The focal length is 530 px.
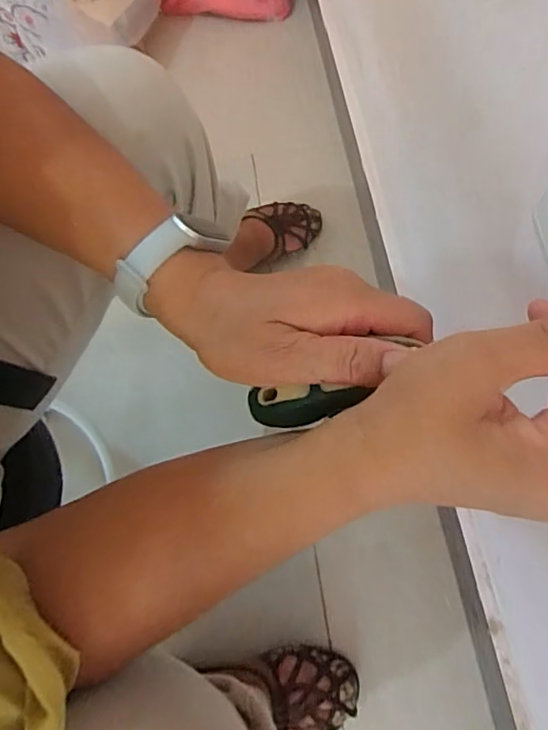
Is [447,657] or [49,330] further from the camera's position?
[447,657]

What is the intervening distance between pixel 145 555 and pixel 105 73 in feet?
0.919

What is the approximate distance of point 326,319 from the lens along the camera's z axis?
0.234 m

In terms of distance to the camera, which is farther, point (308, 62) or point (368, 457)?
point (308, 62)

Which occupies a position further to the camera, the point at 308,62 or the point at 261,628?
the point at 308,62

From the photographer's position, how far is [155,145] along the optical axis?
34.7cm

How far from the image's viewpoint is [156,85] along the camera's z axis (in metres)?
0.335

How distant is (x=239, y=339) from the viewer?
0.794 feet

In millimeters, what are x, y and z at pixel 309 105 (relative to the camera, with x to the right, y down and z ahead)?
(62, -460, 870)

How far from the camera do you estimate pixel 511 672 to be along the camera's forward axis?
509mm

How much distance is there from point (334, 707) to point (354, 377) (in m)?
0.503

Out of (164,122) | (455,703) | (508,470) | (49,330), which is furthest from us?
(455,703)

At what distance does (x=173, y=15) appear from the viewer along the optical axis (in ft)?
3.031

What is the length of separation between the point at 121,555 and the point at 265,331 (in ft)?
0.390

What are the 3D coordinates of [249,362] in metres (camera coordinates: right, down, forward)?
(-0.009, -0.003, 0.240)

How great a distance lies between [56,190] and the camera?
27.1 cm

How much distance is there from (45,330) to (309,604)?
41.4cm

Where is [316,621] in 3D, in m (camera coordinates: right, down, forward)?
(0.052, 0.267, 0.633)

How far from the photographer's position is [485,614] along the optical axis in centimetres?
52.8

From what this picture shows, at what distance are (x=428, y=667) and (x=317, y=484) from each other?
52.5cm

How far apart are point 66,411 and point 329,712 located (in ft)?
1.423

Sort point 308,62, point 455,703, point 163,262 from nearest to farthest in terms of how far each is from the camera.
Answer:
point 163,262, point 455,703, point 308,62

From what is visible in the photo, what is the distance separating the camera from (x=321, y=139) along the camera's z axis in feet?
2.768
